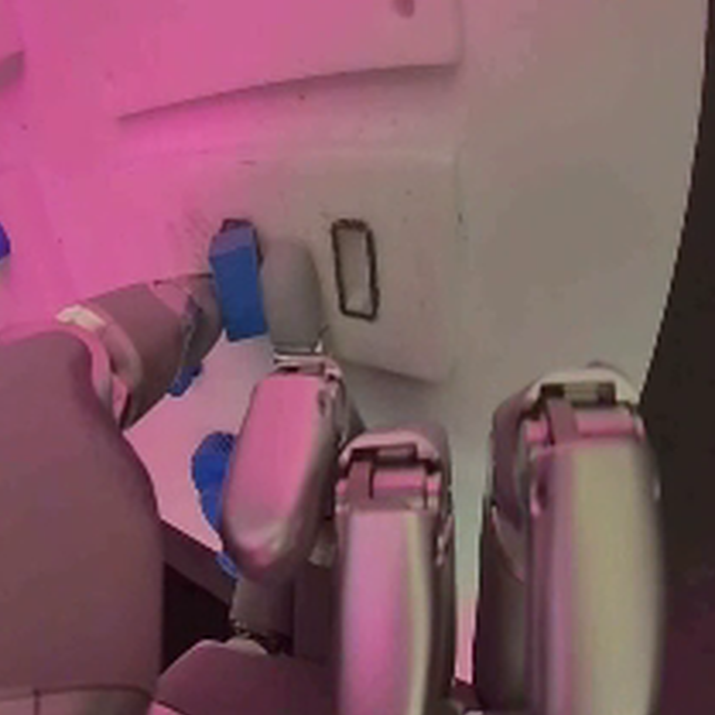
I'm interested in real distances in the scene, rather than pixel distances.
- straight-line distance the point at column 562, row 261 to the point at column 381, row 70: 0.06m
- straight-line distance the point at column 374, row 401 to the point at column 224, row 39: 0.10m
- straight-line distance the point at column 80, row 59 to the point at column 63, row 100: 0.02m
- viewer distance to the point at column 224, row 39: 0.10m
